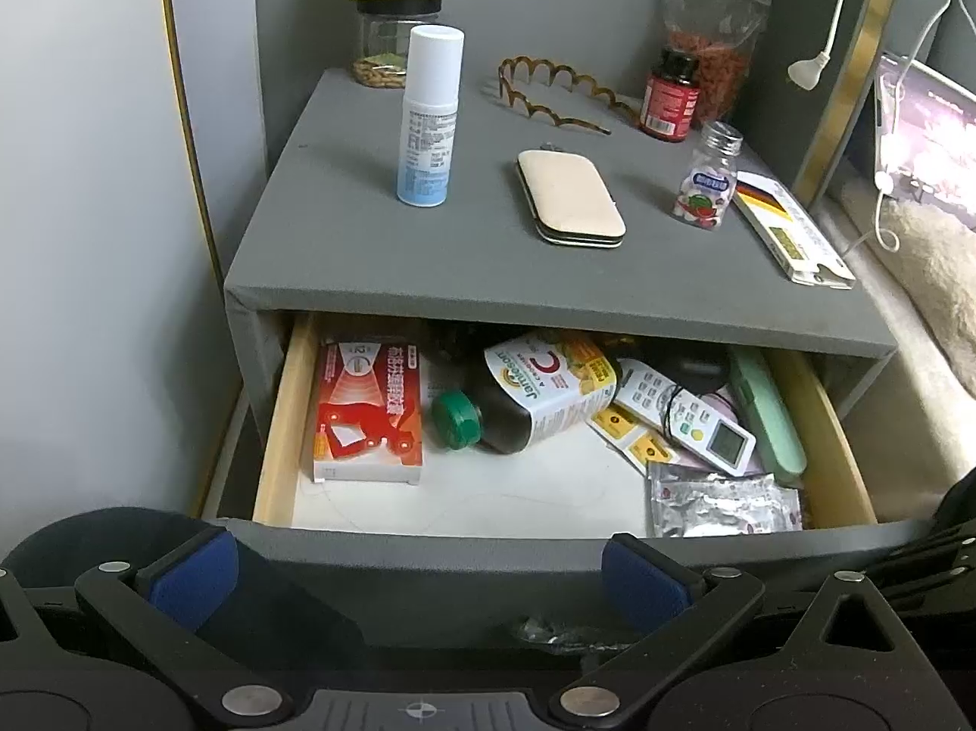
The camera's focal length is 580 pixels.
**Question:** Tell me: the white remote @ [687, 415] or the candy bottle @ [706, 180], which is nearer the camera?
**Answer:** The candy bottle is the nearer one.

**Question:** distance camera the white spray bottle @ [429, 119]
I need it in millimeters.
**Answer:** 333 millimeters.

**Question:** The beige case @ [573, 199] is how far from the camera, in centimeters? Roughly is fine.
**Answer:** I'd estimate 39 centimeters.

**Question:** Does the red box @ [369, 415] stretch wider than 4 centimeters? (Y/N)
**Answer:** Y

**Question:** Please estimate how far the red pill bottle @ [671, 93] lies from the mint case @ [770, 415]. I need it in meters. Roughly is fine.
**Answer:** 0.32 meters

